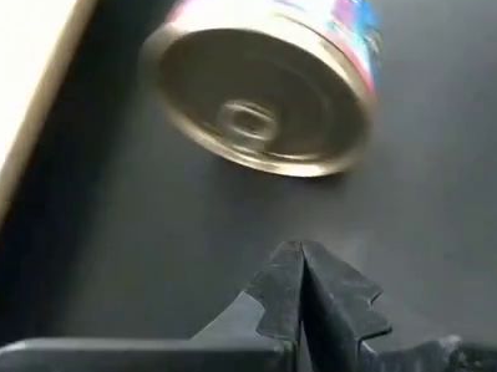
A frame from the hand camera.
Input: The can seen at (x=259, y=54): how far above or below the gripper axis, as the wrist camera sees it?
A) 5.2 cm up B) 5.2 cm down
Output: A
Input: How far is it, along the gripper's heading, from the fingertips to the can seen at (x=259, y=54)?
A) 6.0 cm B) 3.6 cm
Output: B
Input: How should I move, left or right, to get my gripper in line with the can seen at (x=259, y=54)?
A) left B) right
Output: A
